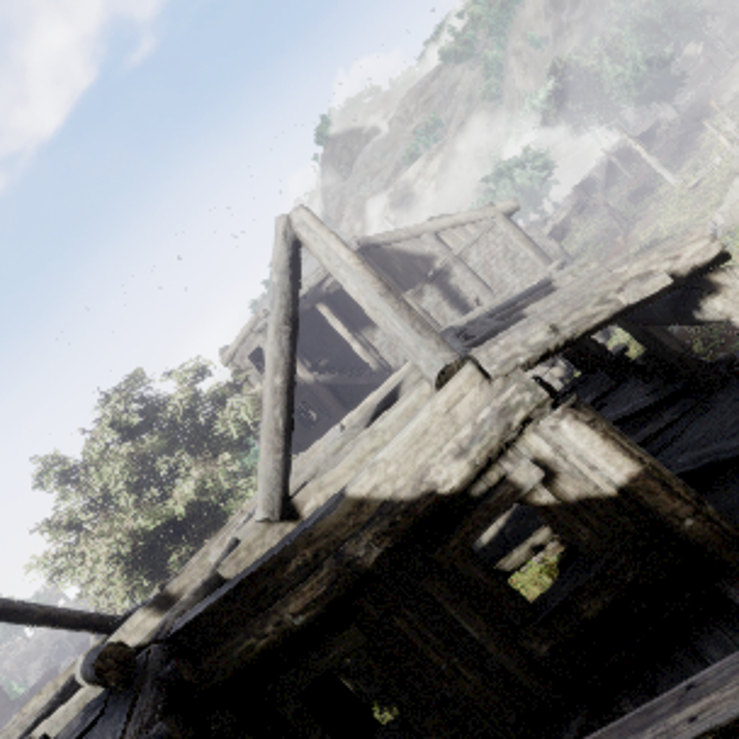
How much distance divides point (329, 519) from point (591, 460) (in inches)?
102

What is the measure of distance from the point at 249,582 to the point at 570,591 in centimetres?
314

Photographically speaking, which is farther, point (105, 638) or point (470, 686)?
point (105, 638)

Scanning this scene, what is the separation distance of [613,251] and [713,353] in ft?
114

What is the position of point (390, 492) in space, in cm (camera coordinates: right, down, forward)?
(14, 122, 803)

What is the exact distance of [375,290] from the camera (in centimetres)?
941

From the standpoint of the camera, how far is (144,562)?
25.7 metres

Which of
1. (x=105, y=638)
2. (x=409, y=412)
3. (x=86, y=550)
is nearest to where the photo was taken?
(x=409, y=412)

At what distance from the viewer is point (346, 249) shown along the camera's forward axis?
10.5 m

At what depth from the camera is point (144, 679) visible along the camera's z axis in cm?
776

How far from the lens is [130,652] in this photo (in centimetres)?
765

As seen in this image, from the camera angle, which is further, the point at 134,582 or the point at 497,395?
the point at 134,582

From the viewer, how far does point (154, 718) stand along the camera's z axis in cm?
715

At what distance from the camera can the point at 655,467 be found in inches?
309

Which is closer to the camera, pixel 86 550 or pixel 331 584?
pixel 331 584

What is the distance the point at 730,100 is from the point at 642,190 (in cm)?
1029

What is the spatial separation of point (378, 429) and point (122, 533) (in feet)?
46.6

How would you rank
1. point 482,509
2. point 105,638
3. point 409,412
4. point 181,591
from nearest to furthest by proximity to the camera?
point 482,509 < point 409,412 < point 181,591 < point 105,638

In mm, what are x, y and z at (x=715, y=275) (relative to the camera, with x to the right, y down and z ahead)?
(3211, -923, 8019)

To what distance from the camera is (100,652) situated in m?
7.54

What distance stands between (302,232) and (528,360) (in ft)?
15.7

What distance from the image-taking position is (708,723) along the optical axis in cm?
182

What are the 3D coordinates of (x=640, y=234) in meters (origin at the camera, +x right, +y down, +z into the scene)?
(14.55, -7.64, 45.83)
